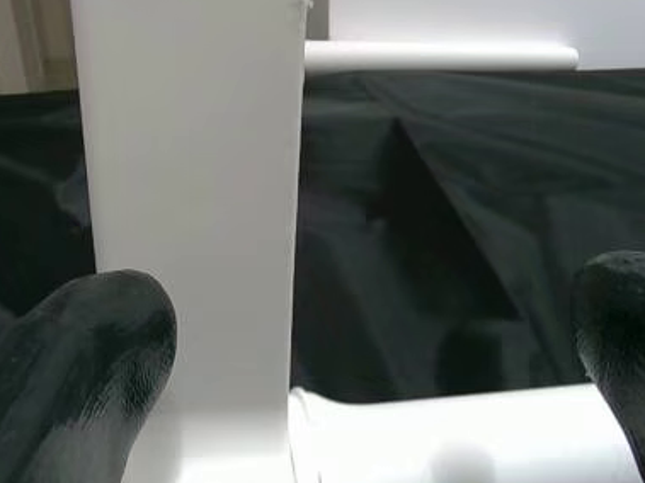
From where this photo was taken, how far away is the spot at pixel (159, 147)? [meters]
0.123

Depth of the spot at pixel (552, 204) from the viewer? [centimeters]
36.5

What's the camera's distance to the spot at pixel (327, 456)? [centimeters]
16.9

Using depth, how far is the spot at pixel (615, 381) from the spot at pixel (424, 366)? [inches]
6.1

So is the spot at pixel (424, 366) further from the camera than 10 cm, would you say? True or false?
true

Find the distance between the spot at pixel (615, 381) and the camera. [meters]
0.093

